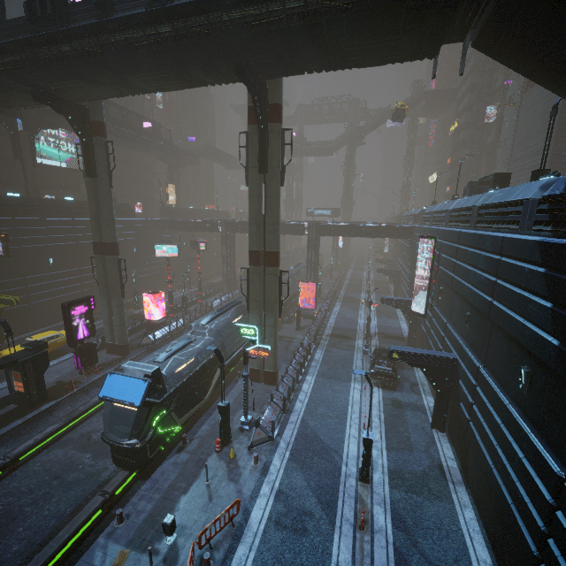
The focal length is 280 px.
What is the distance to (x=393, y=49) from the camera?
1318 centimetres

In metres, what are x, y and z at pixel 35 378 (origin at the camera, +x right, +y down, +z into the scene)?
(-16.17, 6.22, 18.52)

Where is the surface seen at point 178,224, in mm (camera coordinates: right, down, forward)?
(-16745, -9397, 45219)

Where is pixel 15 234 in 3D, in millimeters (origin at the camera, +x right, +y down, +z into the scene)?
(-26794, -4827, 28344)

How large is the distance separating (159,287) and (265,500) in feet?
141

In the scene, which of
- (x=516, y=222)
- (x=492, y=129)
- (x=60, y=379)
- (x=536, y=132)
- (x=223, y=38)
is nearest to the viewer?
(x=516, y=222)

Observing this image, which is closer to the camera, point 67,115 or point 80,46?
point 80,46

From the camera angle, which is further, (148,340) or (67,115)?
(148,340)

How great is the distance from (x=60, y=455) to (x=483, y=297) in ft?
79.2

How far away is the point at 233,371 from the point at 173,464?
10.8m

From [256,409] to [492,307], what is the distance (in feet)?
48.0

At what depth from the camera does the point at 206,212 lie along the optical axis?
6206cm

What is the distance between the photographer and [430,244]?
82.9 feet

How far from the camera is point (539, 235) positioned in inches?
395

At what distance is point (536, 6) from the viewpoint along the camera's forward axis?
9.91m

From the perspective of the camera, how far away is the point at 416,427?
17.4 meters

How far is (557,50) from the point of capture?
10.9m

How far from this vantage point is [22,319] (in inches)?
1169

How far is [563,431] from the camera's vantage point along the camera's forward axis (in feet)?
25.5

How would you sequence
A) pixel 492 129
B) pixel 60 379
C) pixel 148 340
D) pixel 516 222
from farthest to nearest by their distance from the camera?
pixel 492 129 > pixel 148 340 > pixel 60 379 > pixel 516 222

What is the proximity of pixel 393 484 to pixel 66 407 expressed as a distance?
21.0 metres

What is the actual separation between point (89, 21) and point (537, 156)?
131ft

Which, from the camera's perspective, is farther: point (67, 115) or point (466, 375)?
point (67, 115)
